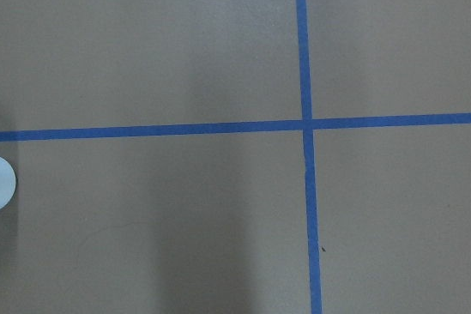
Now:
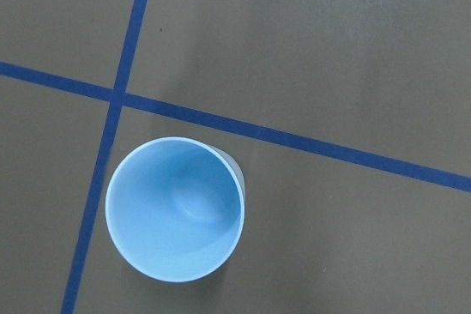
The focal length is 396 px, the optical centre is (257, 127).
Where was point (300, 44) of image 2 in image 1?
[34, 66]
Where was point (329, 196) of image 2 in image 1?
[78, 164]
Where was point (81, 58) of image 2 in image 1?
out of view
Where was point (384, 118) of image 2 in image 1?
[102, 100]
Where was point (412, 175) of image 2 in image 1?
[130, 133]
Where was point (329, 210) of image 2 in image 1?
[80, 175]
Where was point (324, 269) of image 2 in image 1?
[87, 219]
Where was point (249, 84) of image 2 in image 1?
[5, 103]
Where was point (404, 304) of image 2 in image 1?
[149, 227]
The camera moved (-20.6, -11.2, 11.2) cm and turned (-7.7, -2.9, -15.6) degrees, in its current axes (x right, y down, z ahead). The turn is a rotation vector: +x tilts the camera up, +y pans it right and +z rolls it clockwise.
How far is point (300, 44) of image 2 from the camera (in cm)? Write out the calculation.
In image 1: (34, 66)
Lens distortion: small
Without the rotation = (34, 66) rotated by (7.7, 2.9, 15.6) degrees = (83, -44)
Disparity in x = 83 - 300 = -217 px
Pixels from centre = 83 - 257 = -174 px
Depth = (focal length · move right - pixels from centre · move ahead) / disparity = (396 · (-20.6) - (-174) · 11.2) / (-217) = (-8157.6 - (-1948.8)) / (-217) = -6208.8 / (-217) = 28.6 cm
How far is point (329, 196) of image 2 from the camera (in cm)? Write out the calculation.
In image 1: (78, 164)
Lens distortion: small
Without the rotation = (78, 164) rotated by (7.7, 2.9, 15.6) degrees = (105, 65)
Disparity in x = 105 - 329 = -224 px
Pixels from centre = 105 - 257 = -152 px
Depth = (focal length · move right - pixels from centre · move ahead) / disparity = (396 · (-20.6) - (-152) · 11.2) / (-224) = (-8157.6 - (-1702.4)) / (-224) = -6455.2 / (-224) = 28.8 cm
